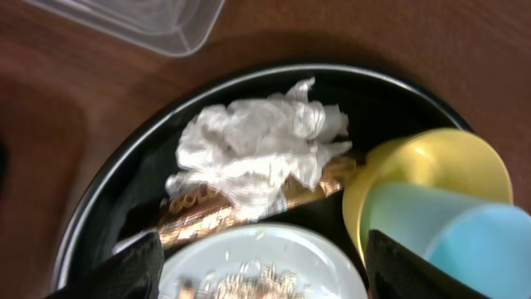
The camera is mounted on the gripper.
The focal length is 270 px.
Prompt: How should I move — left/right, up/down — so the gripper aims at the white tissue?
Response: 0.9 cm to the left, then 0.4 cm up

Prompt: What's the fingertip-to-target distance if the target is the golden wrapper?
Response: 9.3 cm

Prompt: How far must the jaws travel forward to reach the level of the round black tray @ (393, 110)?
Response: 13.6 cm

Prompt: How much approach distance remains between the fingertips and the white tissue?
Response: 7.6 cm

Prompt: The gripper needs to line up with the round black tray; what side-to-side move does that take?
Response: 10.2 cm to the right

